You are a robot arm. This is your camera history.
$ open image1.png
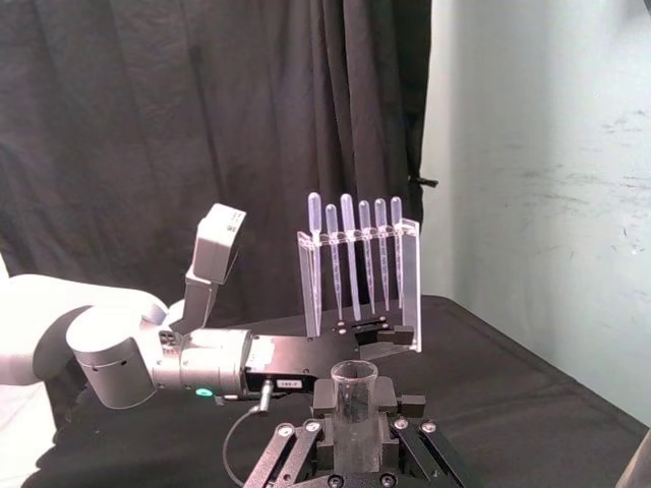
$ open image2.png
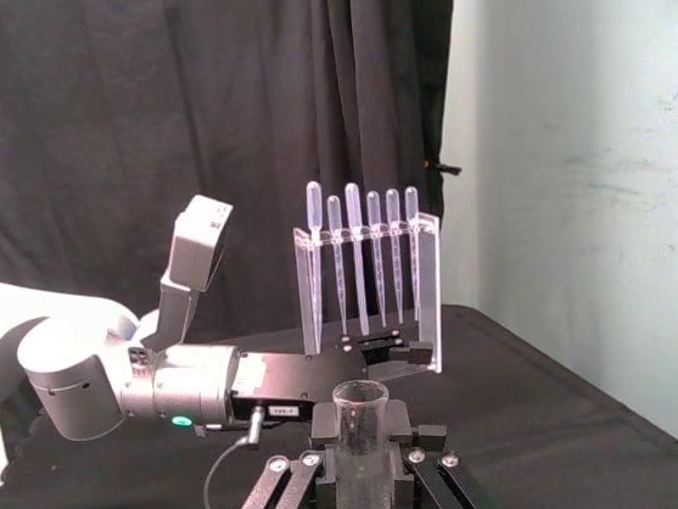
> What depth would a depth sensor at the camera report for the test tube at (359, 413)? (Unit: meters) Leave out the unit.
0.150
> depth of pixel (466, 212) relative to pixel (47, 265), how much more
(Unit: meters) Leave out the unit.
0.232
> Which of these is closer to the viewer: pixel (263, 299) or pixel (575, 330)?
pixel (575, 330)
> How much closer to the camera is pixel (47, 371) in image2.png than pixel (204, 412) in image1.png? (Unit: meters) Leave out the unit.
0.176
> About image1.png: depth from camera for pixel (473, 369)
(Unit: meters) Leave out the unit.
0.530
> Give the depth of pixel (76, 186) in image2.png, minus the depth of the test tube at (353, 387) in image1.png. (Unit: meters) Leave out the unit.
0.958
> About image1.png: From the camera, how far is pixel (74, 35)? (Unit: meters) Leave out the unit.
1.016
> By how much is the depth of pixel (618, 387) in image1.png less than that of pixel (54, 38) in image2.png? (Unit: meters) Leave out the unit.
0.268
